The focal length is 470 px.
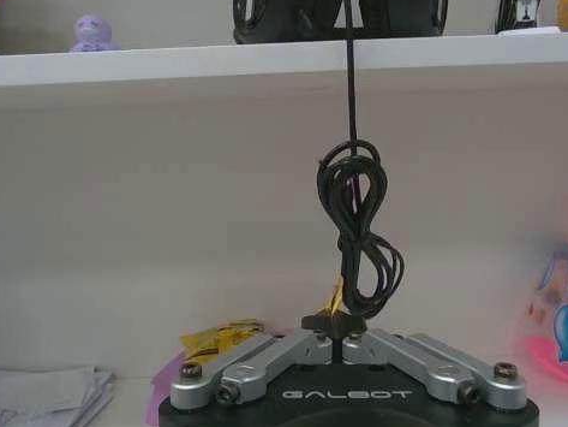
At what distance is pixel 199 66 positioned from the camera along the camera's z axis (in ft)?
0.96

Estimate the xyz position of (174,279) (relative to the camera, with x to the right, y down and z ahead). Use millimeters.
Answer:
(-129, 78, 563)

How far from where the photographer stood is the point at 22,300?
573 mm

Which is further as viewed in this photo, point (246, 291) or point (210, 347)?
point (246, 291)

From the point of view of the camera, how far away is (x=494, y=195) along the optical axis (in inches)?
21.07

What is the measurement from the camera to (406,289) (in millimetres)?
559

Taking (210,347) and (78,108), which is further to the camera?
(78,108)

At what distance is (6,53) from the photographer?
52.7 cm

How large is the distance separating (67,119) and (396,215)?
1.263 feet

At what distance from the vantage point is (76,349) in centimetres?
58.3

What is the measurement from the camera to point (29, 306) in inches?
22.62

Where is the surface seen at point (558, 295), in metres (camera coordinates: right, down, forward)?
(0.301, 0.090, 0.498)

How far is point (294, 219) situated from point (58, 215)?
272 mm

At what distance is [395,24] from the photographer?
0.32 meters

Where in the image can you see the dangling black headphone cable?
(352, 224)

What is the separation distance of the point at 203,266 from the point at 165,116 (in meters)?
0.18

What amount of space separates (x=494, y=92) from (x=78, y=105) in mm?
439
